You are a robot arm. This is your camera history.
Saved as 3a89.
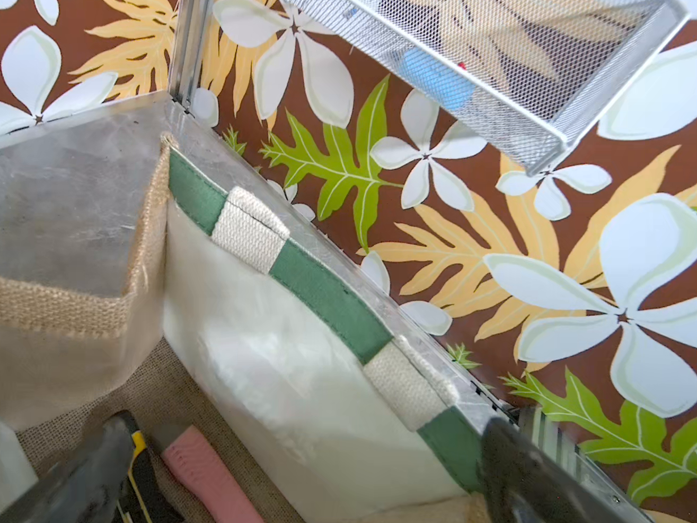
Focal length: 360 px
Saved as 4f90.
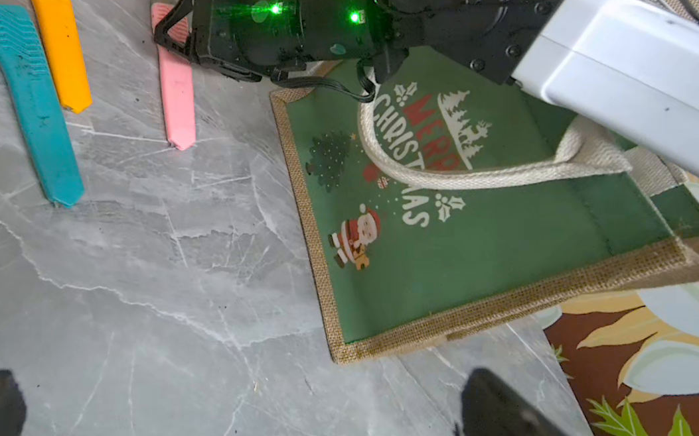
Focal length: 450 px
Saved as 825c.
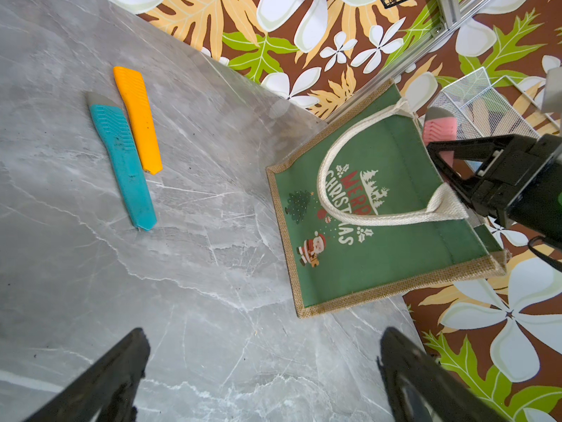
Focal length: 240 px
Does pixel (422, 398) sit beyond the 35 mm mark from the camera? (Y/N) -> Y
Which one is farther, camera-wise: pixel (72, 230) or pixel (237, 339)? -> Probably pixel (237, 339).
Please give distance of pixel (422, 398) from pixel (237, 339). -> Straight line: 232 mm.
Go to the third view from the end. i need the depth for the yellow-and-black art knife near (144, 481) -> The depth is 260 mm.
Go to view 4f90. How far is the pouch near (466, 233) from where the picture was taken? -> That's 343 mm.
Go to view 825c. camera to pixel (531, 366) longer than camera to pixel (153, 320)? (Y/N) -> Y
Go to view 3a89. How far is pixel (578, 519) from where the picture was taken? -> I'd say 72 mm.
